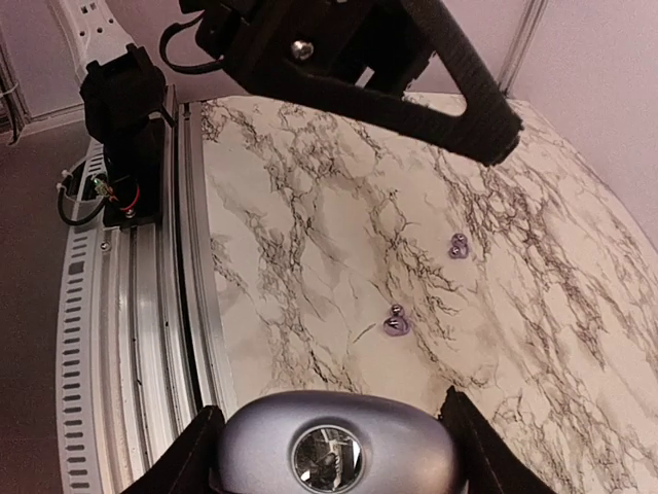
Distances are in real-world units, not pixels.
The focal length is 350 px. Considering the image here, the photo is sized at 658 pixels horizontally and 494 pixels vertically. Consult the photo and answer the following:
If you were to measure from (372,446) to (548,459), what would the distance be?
30.8 centimetres

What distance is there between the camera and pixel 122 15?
1.340 feet

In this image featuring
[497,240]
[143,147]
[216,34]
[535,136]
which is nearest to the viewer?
[216,34]

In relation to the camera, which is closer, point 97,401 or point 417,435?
point 417,435

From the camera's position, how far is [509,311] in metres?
0.338

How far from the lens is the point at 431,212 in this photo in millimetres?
413

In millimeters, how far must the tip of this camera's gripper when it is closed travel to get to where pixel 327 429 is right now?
25

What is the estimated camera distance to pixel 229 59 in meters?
0.099

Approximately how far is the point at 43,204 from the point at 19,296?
0.136m

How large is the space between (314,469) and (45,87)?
67.7 centimetres

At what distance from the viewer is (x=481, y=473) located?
0.202 feet

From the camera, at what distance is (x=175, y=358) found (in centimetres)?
27.5

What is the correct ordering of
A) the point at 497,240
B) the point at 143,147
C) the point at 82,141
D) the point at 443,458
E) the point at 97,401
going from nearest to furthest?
the point at 443,458 → the point at 97,401 → the point at 143,147 → the point at 497,240 → the point at 82,141

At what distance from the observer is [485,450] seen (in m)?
0.064

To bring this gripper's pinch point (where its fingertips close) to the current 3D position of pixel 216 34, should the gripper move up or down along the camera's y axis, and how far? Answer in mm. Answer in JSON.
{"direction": "up", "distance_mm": 120}

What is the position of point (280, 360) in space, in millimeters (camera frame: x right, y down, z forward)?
(-34, 97, 286)

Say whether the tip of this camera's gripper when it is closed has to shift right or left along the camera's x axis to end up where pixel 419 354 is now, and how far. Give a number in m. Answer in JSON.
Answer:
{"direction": "right", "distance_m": 0.088}

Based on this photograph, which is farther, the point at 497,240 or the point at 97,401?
the point at 497,240

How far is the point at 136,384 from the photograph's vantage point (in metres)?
0.255

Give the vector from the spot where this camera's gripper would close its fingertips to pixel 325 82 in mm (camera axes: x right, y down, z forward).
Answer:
(0, -98, 0)

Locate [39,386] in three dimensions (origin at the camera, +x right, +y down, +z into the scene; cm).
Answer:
(-25.3, 12.7, 23.2)

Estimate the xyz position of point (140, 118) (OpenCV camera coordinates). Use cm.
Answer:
(-18.8, -13.1, 32.2)

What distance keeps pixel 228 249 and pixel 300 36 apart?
27.9cm

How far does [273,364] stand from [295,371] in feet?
0.062

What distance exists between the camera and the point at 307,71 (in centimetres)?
9.7

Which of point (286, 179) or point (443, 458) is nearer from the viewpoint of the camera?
point (443, 458)

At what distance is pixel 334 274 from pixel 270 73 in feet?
0.863
